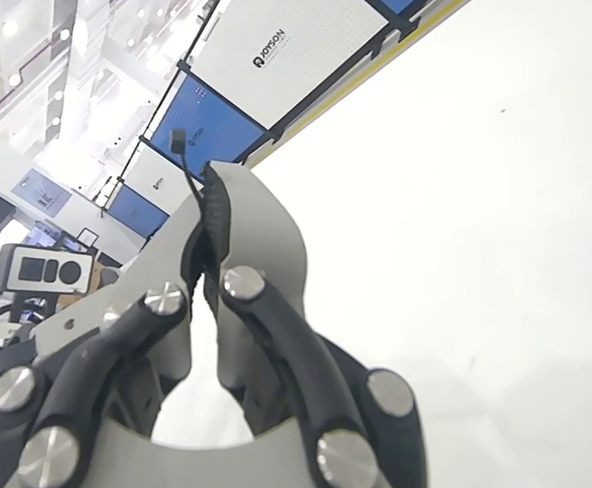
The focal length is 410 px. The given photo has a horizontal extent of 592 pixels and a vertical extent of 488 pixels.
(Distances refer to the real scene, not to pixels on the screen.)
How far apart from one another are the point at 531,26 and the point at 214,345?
40.7cm

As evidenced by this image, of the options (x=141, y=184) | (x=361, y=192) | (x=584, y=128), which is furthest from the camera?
(x=141, y=184)

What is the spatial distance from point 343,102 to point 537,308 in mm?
437

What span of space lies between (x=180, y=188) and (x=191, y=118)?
108.6 cm

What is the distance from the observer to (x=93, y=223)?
4.756 metres

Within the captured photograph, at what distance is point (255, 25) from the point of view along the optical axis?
7.855ft

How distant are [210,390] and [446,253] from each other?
0.263m

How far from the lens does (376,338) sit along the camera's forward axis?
10.36 inches

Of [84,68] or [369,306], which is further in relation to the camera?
[84,68]

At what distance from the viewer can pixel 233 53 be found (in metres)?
2.590

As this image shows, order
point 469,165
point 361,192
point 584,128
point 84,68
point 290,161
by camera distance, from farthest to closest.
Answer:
point 84,68
point 290,161
point 361,192
point 469,165
point 584,128

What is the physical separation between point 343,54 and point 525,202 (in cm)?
257.9

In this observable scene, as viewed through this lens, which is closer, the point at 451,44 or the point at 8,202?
the point at 451,44

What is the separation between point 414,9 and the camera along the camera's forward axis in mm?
2222

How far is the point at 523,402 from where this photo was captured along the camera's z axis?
0.602ft

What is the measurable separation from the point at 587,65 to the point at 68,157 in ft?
26.673

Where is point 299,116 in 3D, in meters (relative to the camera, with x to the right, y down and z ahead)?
(0.028, -1.014, 2.977)

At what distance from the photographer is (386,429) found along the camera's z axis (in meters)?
0.081

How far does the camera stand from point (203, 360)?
44.8cm

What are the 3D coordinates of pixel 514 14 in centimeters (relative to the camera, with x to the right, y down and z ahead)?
(17.7, -19.4, 34.5)

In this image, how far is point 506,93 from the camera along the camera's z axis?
0.975 ft

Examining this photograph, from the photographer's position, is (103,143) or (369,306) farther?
(103,143)

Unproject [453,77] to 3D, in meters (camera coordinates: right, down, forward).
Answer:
(0.137, -0.152, 0.365)
